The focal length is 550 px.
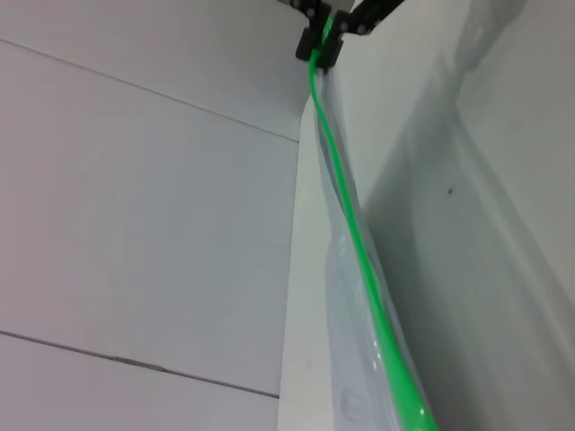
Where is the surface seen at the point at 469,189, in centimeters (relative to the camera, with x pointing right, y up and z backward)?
(10.6, 1.6, -31.1)

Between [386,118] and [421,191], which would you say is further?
[386,118]

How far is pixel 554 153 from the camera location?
249 millimetres

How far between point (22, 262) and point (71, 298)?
0.199 ft

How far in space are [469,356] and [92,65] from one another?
25.56 inches

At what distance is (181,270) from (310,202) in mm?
173

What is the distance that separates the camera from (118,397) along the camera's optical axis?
0.49m

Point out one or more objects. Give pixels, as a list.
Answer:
- zipper (359, 252)

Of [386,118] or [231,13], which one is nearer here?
[386,118]

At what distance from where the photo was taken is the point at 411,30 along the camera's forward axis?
0.48m

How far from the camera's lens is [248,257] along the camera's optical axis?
2.115 feet

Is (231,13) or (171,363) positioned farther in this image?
(231,13)

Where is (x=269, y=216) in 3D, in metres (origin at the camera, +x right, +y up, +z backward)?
(-0.016, 0.001, -0.701)

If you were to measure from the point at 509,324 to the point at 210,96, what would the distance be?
0.63 metres

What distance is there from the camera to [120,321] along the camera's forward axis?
1.762 ft

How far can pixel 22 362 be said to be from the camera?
48.4cm

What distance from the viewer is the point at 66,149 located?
645 millimetres

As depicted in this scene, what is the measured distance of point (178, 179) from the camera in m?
0.68
